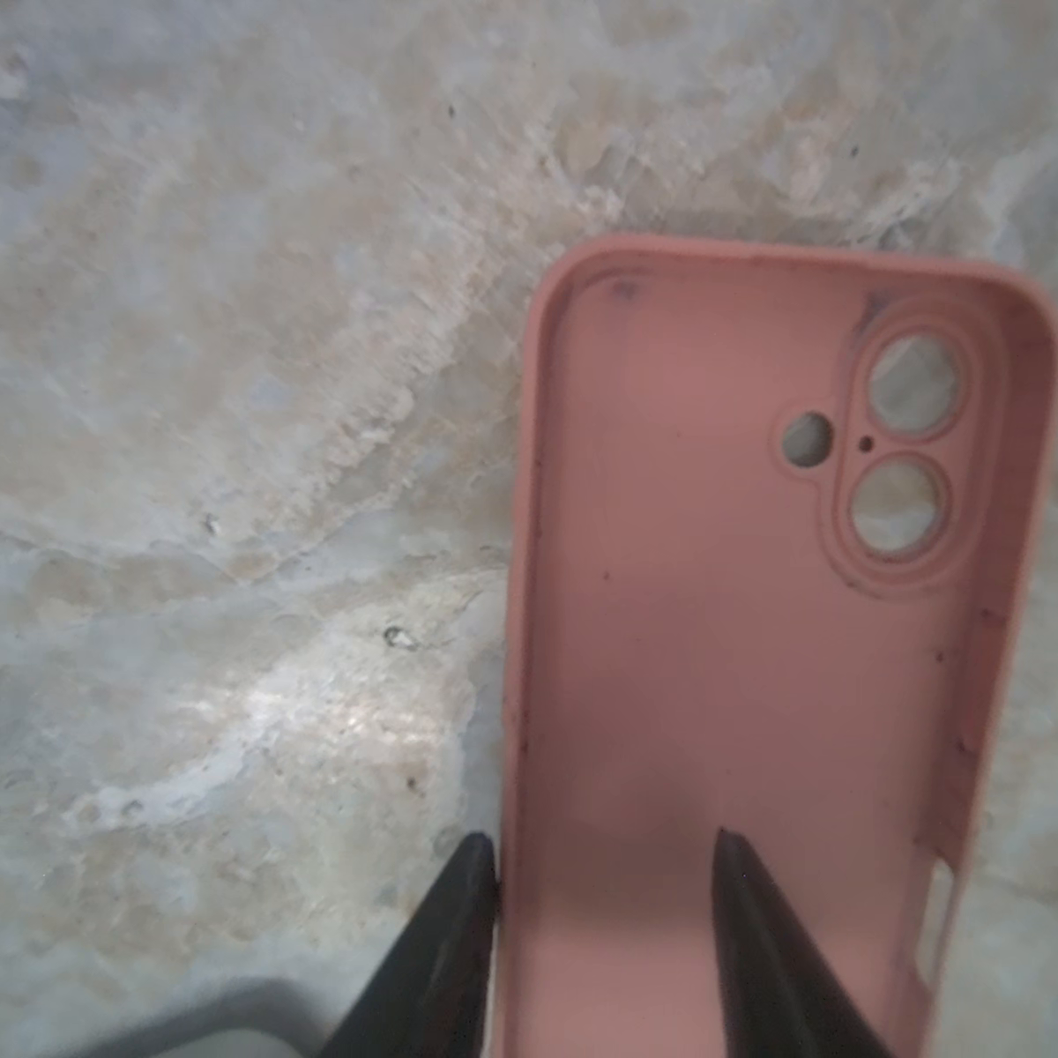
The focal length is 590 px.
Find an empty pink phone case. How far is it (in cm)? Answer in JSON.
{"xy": [718, 596], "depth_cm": 9.5}
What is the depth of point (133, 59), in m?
0.08
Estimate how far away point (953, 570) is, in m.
0.09
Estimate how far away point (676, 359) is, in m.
0.09
